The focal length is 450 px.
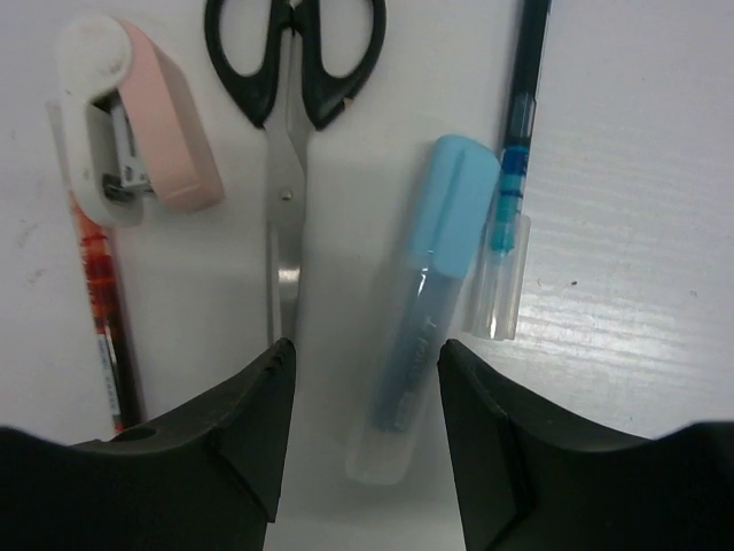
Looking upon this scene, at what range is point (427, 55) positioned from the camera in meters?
0.159

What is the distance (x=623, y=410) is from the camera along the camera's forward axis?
0.511ft

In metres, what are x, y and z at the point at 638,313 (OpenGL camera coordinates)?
(0.092, -0.012, -0.155)

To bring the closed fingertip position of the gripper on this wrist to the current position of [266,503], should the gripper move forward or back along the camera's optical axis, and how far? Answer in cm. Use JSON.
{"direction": "back", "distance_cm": 4.7}

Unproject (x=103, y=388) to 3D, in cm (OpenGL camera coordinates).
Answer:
(-10.2, -4.2, -16.9)

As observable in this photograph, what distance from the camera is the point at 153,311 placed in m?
0.167

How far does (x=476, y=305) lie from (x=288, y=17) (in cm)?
12.0

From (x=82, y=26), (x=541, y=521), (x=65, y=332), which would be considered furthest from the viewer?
(x=65, y=332)

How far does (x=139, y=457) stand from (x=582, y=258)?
0.487 feet

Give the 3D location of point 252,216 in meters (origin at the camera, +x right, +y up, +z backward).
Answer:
(-0.044, 0.023, -0.164)

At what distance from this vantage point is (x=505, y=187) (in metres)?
0.152

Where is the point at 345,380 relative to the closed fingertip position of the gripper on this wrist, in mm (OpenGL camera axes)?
(-8, -13, -14)

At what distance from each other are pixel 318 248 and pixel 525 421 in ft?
0.337

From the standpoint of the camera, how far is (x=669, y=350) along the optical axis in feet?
0.507

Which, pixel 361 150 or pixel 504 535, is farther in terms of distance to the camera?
pixel 361 150

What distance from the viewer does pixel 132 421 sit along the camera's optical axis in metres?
0.162

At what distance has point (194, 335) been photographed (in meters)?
0.166

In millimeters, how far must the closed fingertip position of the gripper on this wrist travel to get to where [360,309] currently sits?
18

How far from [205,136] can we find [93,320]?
0.266 ft

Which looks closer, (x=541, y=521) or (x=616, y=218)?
(x=541, y=521)

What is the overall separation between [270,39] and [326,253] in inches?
3.04

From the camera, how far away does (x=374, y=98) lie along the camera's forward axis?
0.528 ft

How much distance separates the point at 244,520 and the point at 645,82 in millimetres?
178

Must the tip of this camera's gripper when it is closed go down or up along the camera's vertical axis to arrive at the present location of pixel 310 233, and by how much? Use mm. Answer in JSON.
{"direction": "up", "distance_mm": 39}

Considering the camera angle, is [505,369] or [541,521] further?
[505,369]

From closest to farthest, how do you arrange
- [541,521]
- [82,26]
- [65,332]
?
[541,521], [82,26], [65,332]

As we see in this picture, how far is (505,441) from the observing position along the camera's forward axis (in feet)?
0.243
